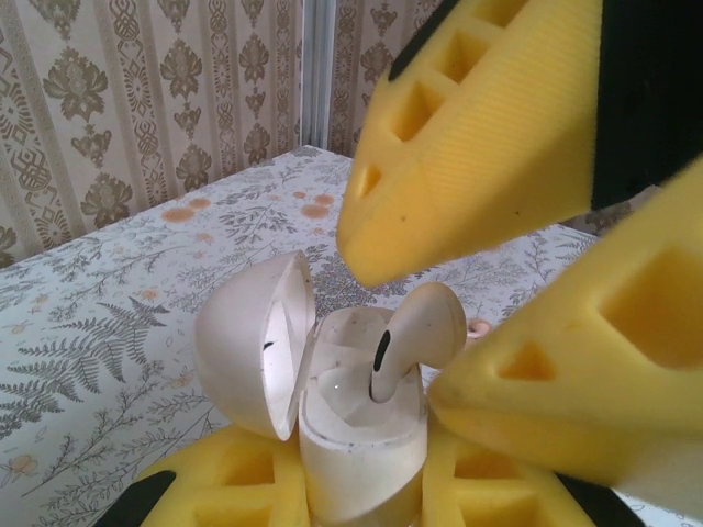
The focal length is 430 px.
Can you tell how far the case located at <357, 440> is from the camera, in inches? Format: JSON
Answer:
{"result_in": 2.3}
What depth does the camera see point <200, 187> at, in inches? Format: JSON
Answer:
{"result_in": 25.9}
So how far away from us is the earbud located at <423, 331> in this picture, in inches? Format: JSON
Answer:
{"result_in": 2.8}
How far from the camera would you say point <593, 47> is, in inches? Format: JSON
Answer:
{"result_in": 2.8}
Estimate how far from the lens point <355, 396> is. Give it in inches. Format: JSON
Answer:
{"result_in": 2.7}
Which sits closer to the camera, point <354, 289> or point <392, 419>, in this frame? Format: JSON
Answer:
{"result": "point <392, 419>"}
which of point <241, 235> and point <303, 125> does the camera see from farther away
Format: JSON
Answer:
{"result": "point <303, 125>"}
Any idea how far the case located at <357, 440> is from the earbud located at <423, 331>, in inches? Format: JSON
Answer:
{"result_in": 0.8}
